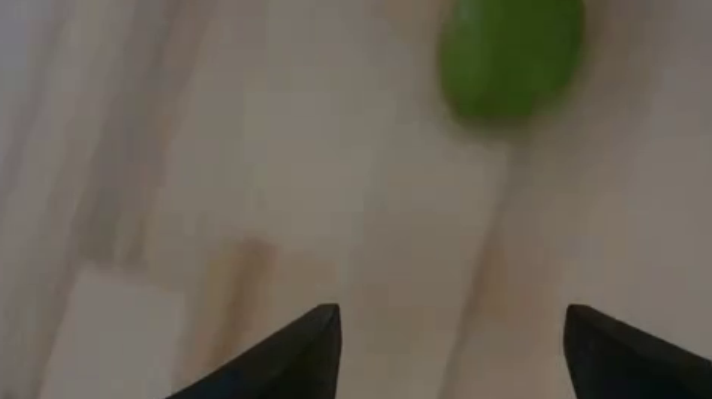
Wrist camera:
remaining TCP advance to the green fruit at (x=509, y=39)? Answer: About 49 mm.
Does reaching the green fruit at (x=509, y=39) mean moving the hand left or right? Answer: Right.
